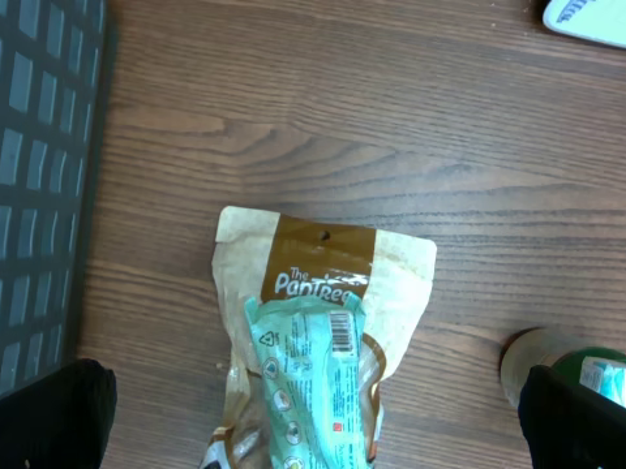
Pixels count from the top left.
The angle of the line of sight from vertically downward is 2°.
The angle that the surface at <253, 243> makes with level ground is 24°.
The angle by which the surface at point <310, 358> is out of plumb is 72°.
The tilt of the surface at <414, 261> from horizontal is 25°.
